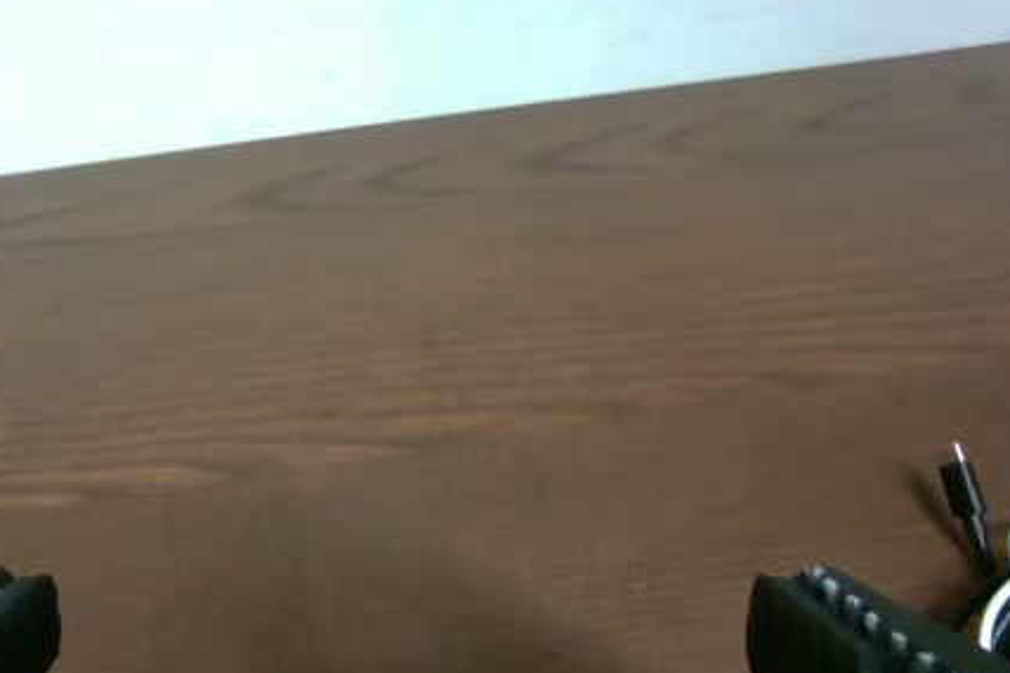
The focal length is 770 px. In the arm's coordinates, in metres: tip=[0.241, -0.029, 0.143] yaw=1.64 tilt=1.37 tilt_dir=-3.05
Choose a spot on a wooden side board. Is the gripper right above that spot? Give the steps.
Wooden side board: at (404, 397)
Spot straight below the gripper: below the picture
Error right in the picture ~ -0.012 m
Error up in the picture ~ 0.214 m
Picture right, in the arm's axes = (cos(yaw), sin(yaw)) = (cos(1.64), sin(1.64)) = (-0.069, 0.998)
Picture up, in the arm's axes = (-sin(yaw), cos(yaw)) = (-0.998, -0.069)
Move = error right * picture right + error up * picture up = -0.012 * (-0.069, 0.998) + 0.214 * (-0.998, -0.069) = (-0.213, -0.027) m
Target = tip + move = (0.241, -0.029) + (-0.213, -0.027) = (0.028, -0.056) m
Length of the move = sqrt((-0.213)**2 + (-0.027)**2) = 0.215 m
Lined up (within 0.02 m)? 0.215 >= 0.02, so no
